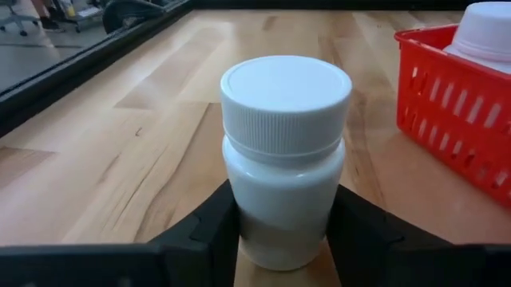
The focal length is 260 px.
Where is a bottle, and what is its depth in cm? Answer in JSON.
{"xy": [286, 92], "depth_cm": 6.2}
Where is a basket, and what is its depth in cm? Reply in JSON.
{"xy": [455, 92], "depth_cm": 11.8}
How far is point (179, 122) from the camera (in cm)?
18.0
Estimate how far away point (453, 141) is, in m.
0.128
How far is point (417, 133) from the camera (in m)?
0.150
